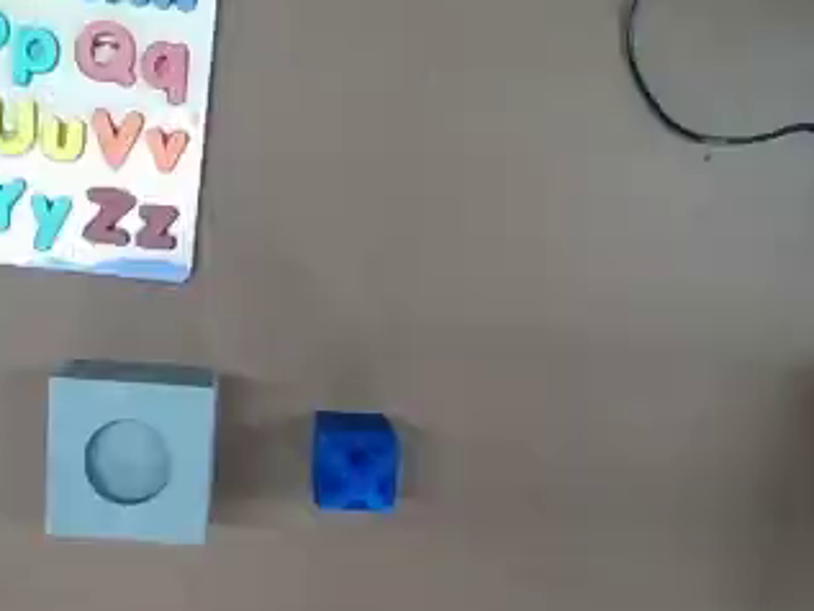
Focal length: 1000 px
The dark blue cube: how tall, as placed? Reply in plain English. In this pose, the height of the dark blue cube is 83 mm.
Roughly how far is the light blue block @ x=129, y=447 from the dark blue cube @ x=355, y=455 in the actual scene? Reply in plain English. The Euclidean distance from the light blue block @ x=129, y=447 to the dark blue cube @ x=355, y=455 measures 126 mm.
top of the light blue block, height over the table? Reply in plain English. The top of the light blue block is 79 mm above the table.
